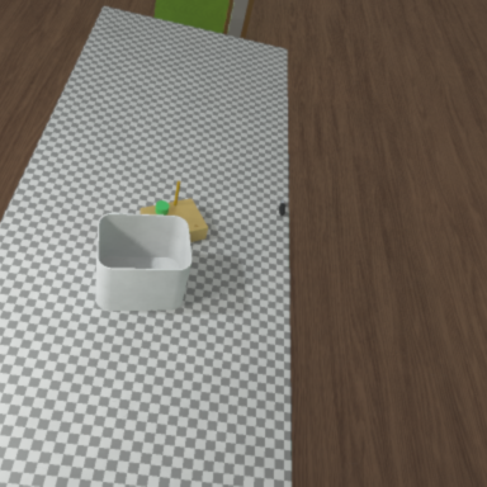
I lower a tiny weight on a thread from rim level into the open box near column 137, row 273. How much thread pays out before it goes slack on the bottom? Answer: 12.2 cm
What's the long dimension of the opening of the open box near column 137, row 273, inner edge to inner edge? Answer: 15.7 cm
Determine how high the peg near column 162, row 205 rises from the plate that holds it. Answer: 1.7 cm
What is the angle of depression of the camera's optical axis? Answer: 48 degrees
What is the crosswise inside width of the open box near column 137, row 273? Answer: 12.3 cm
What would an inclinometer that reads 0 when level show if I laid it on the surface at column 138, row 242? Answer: 90 degrees
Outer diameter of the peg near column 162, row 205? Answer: 2.8 cm
